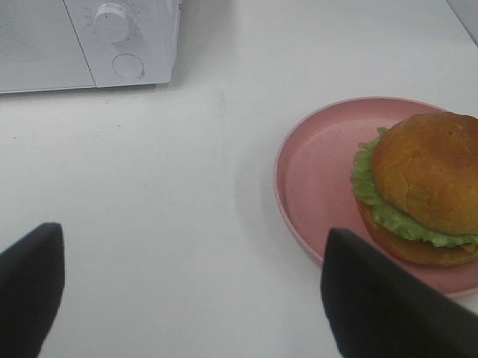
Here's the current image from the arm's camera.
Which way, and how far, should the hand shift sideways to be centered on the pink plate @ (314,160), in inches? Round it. Should be 5 in right.
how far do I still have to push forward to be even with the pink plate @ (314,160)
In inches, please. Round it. Roughly 11 in.
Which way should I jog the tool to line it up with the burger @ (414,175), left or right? From what I can see, right.
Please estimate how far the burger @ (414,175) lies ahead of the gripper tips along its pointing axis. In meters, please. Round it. About 0.17 m, forward only.
